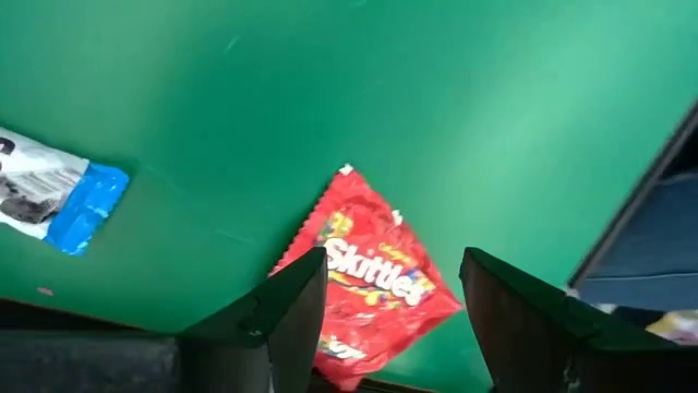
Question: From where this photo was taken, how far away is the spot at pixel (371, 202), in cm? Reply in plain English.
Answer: The spot at pixel (371, 202) lies at roughly 16.6cm from the camera.

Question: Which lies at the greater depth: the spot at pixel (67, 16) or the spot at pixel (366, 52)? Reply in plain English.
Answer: In this photo, of the spot at pixel (67, 16) and the spot at pixel (366, 52), the more distant one is the spot at pixel (366, 52).

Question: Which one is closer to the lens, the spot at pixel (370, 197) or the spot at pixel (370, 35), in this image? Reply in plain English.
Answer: Looking at the spot at pixel (370, 197) and the spot at pixel (370, 35), the camera sits closer to the spot at pixel (370, 35).

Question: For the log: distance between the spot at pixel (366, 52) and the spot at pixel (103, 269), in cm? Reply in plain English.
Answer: The distance separating the spot at pixel (366, 52) and the spot at pixel (103, 269) is roughly 13.6cm.

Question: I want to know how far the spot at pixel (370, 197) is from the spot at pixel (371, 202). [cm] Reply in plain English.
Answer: The distance from the spot at pixel (370, 197) to the spot at pixel (371, 202) is 0.3cm.

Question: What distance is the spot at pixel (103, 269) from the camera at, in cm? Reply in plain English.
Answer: The spot at pixel (103, 269) is at a depth of 13.7cm.

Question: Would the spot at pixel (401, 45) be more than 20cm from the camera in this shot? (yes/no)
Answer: No.

